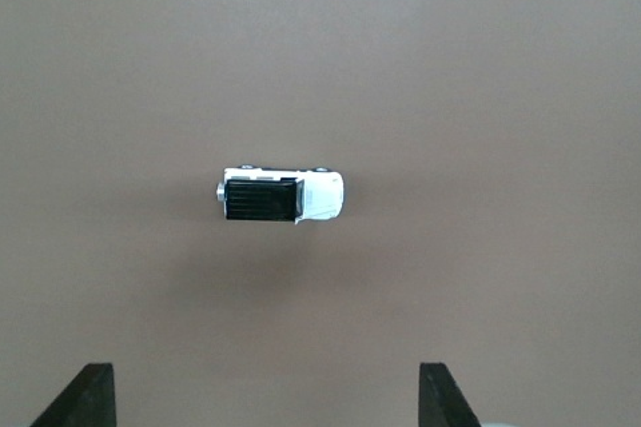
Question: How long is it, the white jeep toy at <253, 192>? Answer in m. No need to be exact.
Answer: 0.13m

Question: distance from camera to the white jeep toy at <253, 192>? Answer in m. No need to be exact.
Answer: 0.52m

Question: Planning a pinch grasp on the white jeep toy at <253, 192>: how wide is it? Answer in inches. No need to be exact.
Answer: 2in

